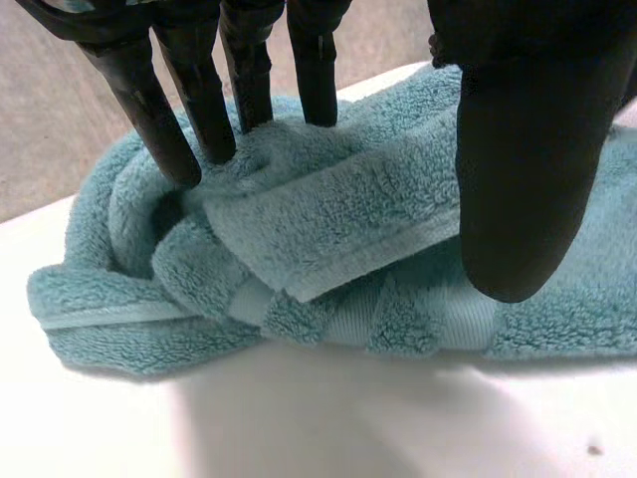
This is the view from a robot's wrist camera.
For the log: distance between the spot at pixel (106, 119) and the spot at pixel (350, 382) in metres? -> From the spot at pixel (106, 119) to the spot at pixel (350, 382) it is 0.551 m.
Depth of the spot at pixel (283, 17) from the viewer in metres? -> The spot at pixel (283, 17) sits 0.709 m from the camera.
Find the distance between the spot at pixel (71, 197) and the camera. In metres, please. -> The z-distance from the camera to the spot at pixel (71, 197) is 0.588 m.
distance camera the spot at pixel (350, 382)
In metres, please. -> The scene depth at the spot at pixel (350, 382) is 0.293 m.
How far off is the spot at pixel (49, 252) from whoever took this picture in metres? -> The range from the camera to the spot at pixel (49, 252) is 0.460 m.
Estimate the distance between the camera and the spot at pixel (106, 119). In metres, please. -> In this image, the depth of the spot at pixel (106, 119) is roughly 0.599 m.
